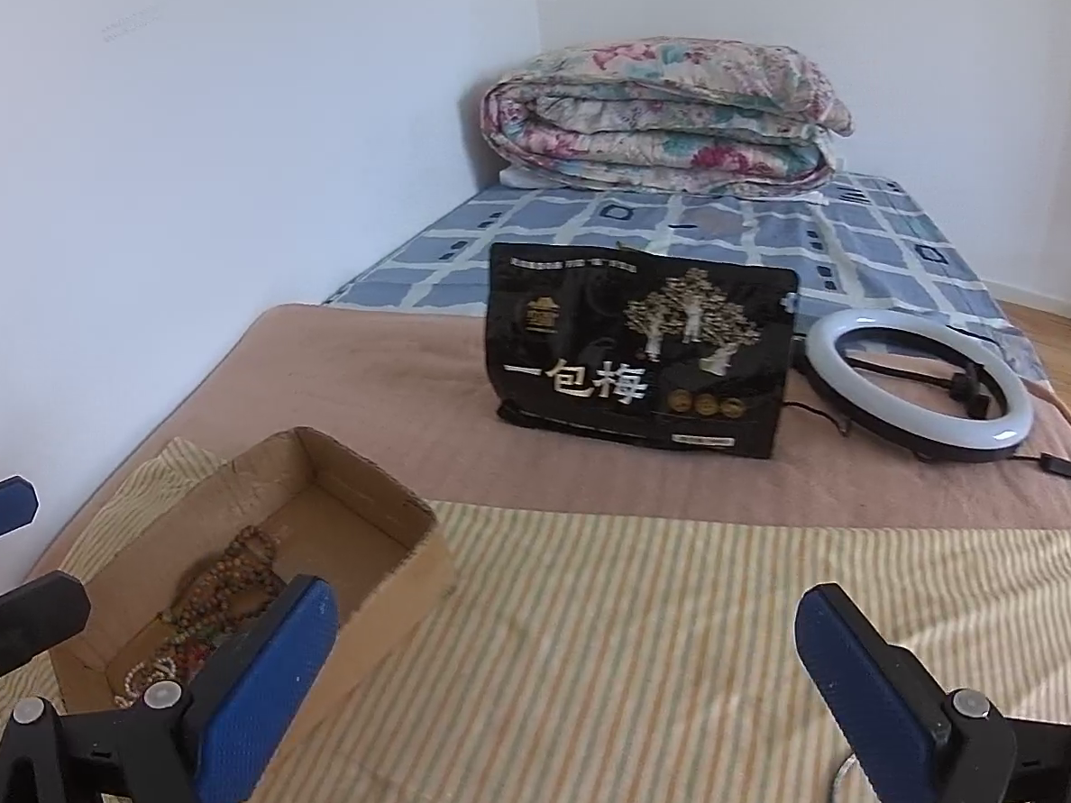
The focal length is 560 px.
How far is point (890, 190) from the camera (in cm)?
112.5
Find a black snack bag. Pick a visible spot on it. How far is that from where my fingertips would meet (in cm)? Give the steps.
Where the fingertips would meet: at (566, 570), depth ≈ 12.9 cm
Black snack bag: at (603, 342), depth ≈ 41.3 cm
Ahead = object depth - fingertip depth = 41.3 - 12.9 = 28.4 cm
Right of the fingertips ≈ 3.0 cm
Down from the fingertips ≈ -9.2 cm
Total distance = √(ahead² + right² + down²) = √(28.4² + 3.0² + (-9.2)²) = 30.0 cm
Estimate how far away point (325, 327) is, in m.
0.62
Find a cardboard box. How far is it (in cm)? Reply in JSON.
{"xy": [338, 517], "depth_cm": 38.1}
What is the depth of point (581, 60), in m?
0.92
